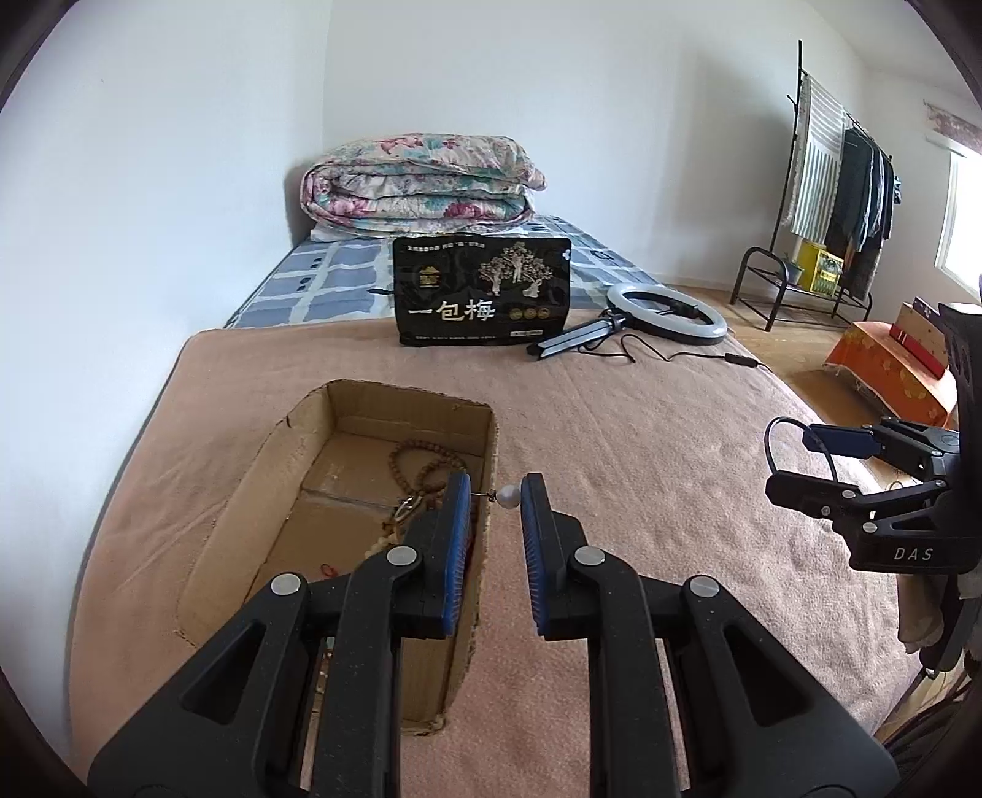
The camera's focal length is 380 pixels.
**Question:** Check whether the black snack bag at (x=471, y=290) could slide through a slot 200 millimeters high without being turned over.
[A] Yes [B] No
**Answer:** [A] Yes

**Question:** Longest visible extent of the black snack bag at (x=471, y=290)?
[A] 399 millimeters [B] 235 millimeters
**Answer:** [B] 235 millimeters

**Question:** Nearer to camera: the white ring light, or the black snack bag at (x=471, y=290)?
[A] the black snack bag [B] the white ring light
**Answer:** [A] the black snack bag

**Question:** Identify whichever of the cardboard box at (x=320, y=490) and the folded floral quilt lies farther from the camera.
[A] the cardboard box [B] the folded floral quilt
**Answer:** [B] the folded floral quilt

